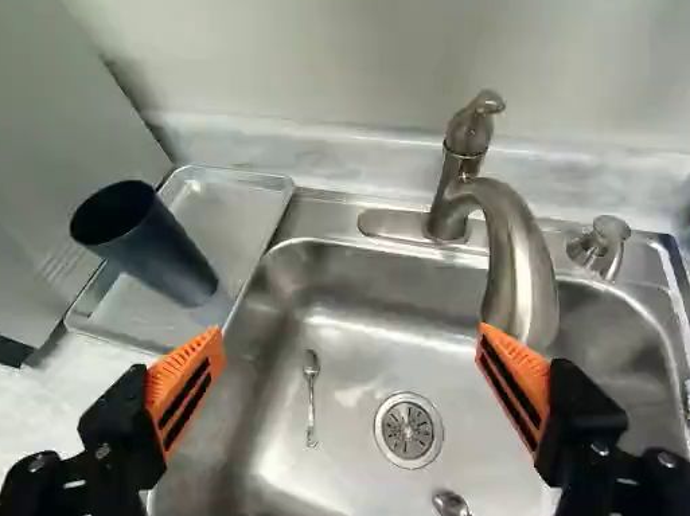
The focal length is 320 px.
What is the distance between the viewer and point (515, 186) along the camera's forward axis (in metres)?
0.475

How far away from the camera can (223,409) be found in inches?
17.92

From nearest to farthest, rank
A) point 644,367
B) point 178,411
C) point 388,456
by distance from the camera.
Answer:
1. point 178,411
2. point 644,367
3. point 388,456

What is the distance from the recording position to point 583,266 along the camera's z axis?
1.414 feet

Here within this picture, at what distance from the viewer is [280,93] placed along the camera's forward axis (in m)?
0.482

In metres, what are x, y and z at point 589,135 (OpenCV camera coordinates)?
(0.323, -0.162, 0.418)

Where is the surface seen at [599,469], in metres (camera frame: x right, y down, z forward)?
(0.078, 0.065, 0.095)

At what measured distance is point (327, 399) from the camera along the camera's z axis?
57.1cm

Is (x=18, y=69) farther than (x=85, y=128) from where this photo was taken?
No

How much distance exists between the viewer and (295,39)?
412 mm

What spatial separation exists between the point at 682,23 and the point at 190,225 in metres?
0.666

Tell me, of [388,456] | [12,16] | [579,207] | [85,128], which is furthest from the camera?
[388,456]

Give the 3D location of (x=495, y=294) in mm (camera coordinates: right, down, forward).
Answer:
(109, 27, 232)

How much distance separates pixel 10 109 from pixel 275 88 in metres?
0.306

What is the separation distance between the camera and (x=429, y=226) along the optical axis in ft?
1.510

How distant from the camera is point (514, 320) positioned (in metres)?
0.220

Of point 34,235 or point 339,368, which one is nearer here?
point 34,235

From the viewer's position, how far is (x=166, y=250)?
1.174 ft

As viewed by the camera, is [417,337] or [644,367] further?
[417,337]

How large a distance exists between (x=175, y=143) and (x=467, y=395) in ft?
2.236

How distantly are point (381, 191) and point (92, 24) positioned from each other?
1.607 feet

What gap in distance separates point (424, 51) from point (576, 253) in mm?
333

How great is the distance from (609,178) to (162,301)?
0.645 m
